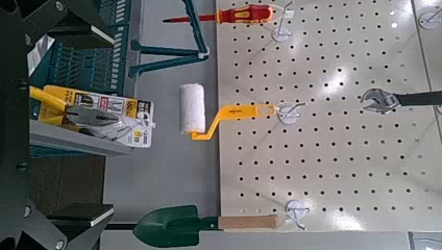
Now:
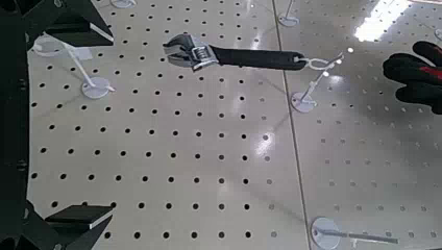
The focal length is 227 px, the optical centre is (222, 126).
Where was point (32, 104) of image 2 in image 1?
[253, 132]
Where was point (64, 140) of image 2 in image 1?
[280, 154]
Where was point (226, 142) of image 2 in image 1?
[387, 146]
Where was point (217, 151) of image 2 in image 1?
[381, 154]
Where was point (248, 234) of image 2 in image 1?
[411, 207]
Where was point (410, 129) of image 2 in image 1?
out of view
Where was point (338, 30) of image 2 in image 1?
out of view
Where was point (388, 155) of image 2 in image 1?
out of view
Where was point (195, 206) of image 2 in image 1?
[372, 191]
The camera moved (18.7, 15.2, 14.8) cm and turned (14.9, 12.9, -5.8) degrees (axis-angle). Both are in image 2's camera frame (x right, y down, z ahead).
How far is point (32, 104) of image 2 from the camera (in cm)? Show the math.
Same point in image 1: (253, 132)
Lens distortion: small
With the camera's turn undone = (253, 132) rotated by (-14.9, -12.9, 5.8) degrees = (198, 193)
Disparity in x = 198 − 32 = 166 px
Pixels from centre = 198 − 222 = -24 px
Depth = (focal length × move right − pixels from centre × move ahead) ÷ disparity = (227 × 18.7 − (-24) × 14.8) ÷ 166 = (4244.9 − (-355.2)) ÷ 166 = 4600.1 ÷ 166 = 27.7 cm
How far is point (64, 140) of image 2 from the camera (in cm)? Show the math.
Same point in image 1: (280, 154)
Lens distortion: small
With the camera's turn undone = (280, 154) rotated by (-14.9, -12.9, 5.8) degrees = (223, 219)
Disparity in x = 223 − 64 = 159 px
Pixels from centre = 223 − 222 = 1 px
Depth = (focal length × move right − pixels from centre × move ahead) ÷ disparity = (227 × 18.7 − 1 × 14.8) ÷ 159 = (4244.9 − 14.8) ÷ 159 = 4230.1 ÷ 159 = 26.6 cm
